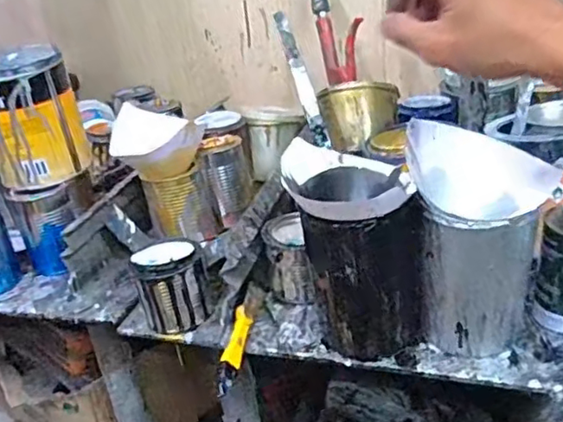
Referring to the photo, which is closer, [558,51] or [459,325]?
[558,51]

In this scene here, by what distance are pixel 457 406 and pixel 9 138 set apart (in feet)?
2.315

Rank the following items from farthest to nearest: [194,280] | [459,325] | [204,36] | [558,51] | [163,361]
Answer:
1. [204,36]
2. [163,361]
3. [194,280]
4. [459,325]
5. [558,51]

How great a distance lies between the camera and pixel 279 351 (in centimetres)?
56.7

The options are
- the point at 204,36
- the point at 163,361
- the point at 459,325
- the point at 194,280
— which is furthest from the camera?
the point at 204,36

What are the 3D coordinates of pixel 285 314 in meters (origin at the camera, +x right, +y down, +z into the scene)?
(0.004, 0.106, 0.608)

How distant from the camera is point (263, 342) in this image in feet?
1.888

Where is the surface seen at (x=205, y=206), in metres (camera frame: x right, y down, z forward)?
(-0.091, -0.006, 0.711)

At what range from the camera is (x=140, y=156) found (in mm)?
635

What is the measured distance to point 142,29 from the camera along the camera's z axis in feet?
3.286

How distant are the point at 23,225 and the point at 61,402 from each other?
29.9cm

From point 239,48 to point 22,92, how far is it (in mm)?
425

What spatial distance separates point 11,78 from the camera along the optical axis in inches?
24.26

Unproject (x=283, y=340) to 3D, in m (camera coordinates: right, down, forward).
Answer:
(0.002, 0.125, 0.575)

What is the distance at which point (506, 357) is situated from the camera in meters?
0.523

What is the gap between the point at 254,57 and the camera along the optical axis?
967 mm

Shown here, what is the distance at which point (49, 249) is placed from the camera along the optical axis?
0.689m

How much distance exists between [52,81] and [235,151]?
22.4 centimetres

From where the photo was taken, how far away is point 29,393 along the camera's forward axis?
0.875 meters

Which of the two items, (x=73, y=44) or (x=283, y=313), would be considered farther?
(x=73, y=44)

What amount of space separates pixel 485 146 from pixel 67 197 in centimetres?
45.1

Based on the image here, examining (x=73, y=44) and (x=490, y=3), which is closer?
(x=490, y=3)

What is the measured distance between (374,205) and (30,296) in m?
0.417
